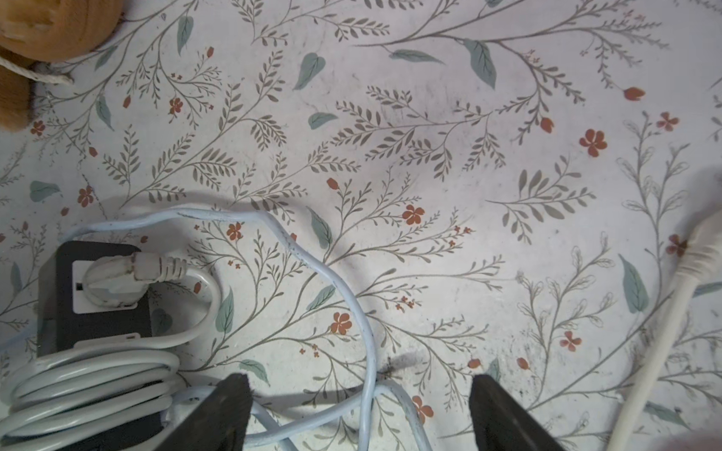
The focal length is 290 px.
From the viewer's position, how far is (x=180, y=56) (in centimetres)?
24.6

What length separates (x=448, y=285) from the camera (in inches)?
7.91

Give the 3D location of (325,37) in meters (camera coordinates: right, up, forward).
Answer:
(-0.028, 0.140, 0.229)

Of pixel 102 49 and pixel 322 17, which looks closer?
pixel 322 17

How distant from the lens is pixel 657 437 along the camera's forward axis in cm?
17.6

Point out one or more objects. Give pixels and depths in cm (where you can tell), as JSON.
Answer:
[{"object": "thin light-blue cable", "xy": [366, 334]}, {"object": "strip", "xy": [66, 329], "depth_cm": 17.3}, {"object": "grey plug", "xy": [128, 274], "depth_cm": 18.2}]

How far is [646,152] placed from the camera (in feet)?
0.62

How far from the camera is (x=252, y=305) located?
21.9 centimetres

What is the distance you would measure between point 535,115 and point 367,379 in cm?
21.0

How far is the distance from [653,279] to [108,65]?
0.45 metres

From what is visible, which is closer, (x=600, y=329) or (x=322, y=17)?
(x=600, y=329)

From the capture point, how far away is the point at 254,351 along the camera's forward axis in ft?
0.71

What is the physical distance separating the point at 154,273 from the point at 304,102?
0.518 ft

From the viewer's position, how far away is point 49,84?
26.3cm

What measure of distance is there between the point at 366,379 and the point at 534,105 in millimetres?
215

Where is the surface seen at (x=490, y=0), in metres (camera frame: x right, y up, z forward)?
(0.096, 0.155, 0.213)

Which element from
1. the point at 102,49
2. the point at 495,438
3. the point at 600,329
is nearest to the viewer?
the point at 495,438

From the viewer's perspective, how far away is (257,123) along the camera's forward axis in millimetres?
231
